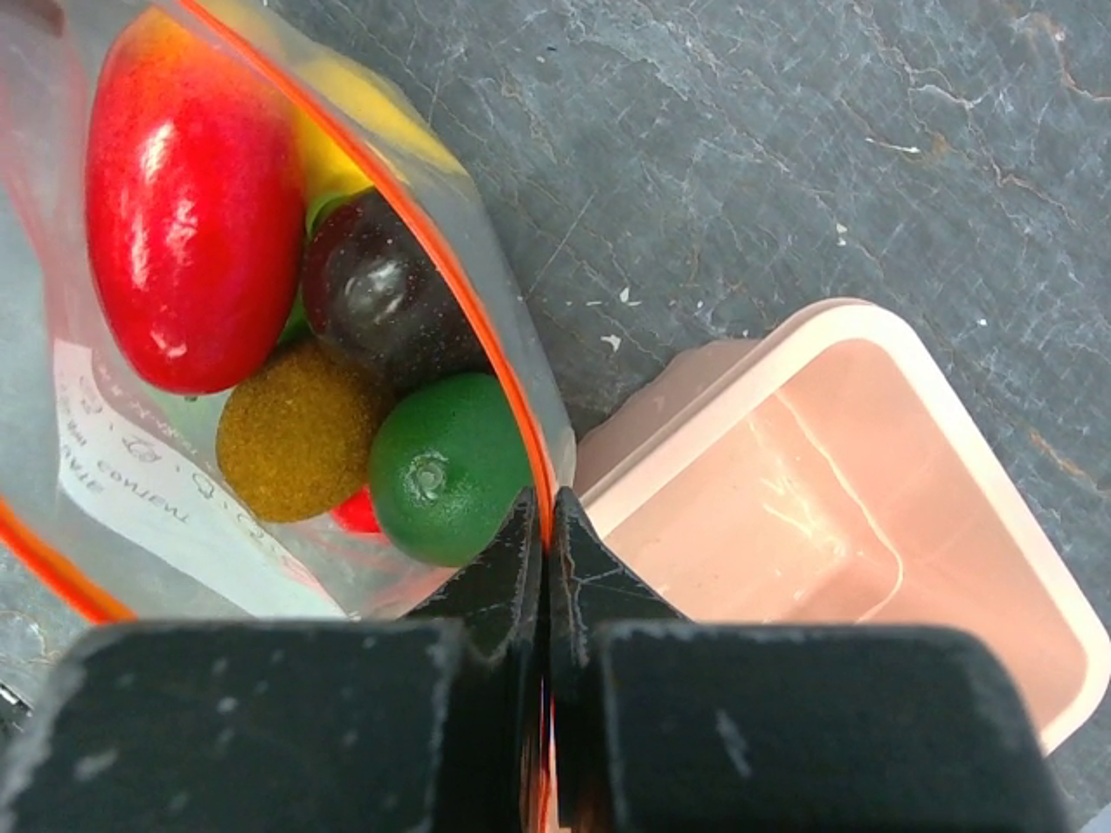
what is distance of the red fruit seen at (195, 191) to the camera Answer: 0.185 metres.
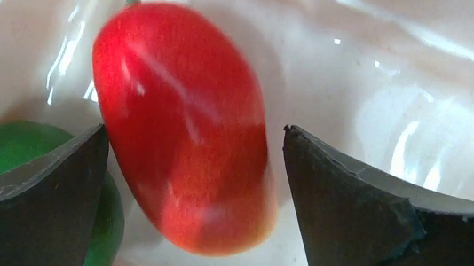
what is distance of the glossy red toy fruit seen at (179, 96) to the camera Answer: 0.117 metres.
